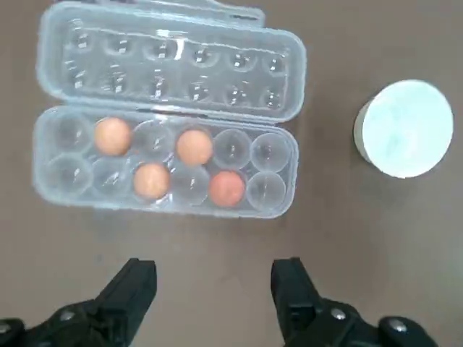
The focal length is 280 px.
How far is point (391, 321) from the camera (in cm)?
8.4
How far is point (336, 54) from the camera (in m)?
0.36
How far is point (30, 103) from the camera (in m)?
0.33
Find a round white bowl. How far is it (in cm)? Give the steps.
Location: (405, 129)
Edges: (371, 163), (442, 93)
Size in the image = sqrt((442 - 371)^2 + (163 - 93)^2) = 100 px
Actual size ≈ 12.1 cm
Depth = focal length * actual size / size in the image = 280 * 12.1 / 100 = 33.9 cm
